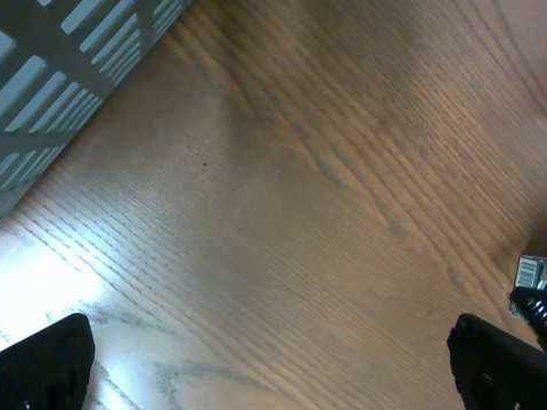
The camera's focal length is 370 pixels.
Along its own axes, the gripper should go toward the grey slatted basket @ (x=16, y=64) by 7.5cm to the left and 6.2cm up.
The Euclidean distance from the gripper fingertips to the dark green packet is 39.2cm.
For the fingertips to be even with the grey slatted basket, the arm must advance 4.7cm.
